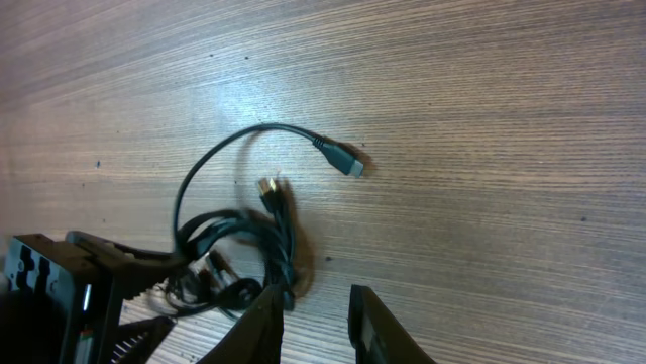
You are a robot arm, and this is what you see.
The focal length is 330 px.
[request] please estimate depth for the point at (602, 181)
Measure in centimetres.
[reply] Roughly 22 cm.
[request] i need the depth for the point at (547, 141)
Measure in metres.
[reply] Roughly 0.23 m.
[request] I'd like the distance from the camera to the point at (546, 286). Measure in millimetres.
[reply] Roughly 236 mm.
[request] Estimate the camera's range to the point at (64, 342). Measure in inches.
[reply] Roughly 6 in.
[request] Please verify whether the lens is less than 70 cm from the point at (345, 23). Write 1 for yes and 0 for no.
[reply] 1
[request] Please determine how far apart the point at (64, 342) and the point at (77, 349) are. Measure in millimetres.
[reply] Roughly 9 mm.
